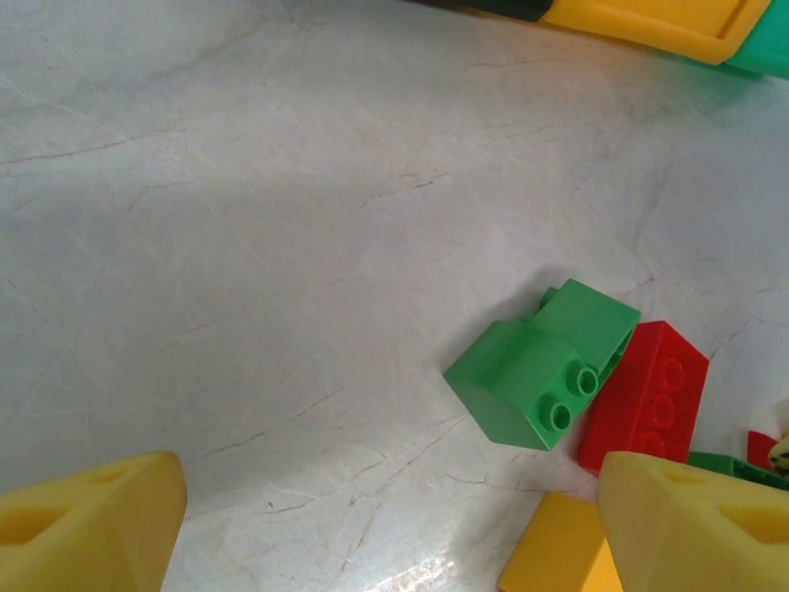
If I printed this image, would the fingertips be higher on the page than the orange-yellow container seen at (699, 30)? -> No
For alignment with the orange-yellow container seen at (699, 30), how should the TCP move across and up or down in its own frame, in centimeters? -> 13.9 centimetres to the right / 8.6 centimetres up
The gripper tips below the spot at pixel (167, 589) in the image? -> No
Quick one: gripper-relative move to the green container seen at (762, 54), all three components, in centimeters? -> 18.5 centimetres to the right / 7.6 centimetres up / 19.8 centimetres forward
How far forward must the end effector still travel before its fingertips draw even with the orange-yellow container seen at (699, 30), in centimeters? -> About 17.7 centimetres
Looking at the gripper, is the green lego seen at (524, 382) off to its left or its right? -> Right
